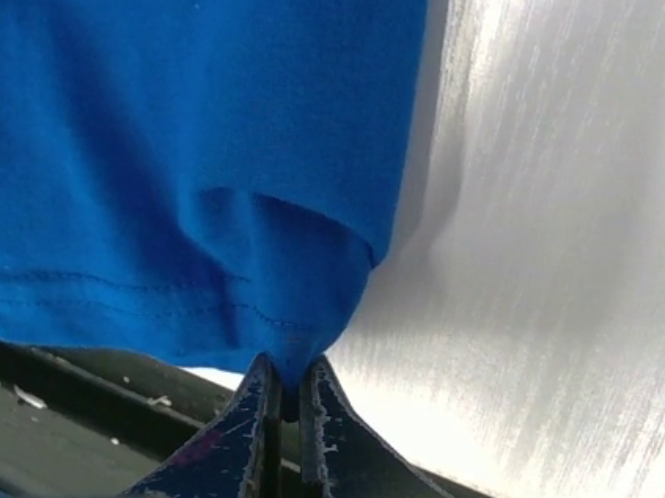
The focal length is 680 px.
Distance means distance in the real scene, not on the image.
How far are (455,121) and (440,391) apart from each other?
61mm

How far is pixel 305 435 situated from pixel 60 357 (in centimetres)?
15.5

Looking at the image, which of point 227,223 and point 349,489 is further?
point 227,223

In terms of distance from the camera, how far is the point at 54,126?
6.00 inches

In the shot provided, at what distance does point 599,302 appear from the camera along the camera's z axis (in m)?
0.123

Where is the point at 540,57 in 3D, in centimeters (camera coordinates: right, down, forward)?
(3.3, -3.0, 10.9)

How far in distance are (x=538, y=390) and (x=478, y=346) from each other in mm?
15

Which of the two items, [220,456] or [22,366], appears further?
[22,366]

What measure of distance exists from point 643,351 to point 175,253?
0.099 meters

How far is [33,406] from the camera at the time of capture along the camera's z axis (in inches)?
8.86

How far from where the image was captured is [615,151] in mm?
111

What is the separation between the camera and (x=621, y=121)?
0.108m

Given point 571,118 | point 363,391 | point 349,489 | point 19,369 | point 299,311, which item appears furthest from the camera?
point 19,369

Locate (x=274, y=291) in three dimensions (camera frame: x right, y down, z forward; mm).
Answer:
(-12, 9, 136)

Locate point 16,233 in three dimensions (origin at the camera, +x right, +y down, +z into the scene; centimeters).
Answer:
(-7.9, -0.4, 16.7)

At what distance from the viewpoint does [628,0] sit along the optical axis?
10.1cm

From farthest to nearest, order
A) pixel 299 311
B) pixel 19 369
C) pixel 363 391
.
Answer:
pixel 19 369
pixel 363 391
pixel 299 311

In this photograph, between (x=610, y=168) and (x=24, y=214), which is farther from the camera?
(x=24, y=214)

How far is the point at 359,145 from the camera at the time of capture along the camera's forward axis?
0.402 feet

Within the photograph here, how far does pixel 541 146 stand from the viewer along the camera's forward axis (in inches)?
4.55

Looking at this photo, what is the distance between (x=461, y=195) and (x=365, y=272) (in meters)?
0.026

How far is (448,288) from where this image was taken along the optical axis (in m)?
0.136

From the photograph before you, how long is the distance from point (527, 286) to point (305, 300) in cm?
4.3
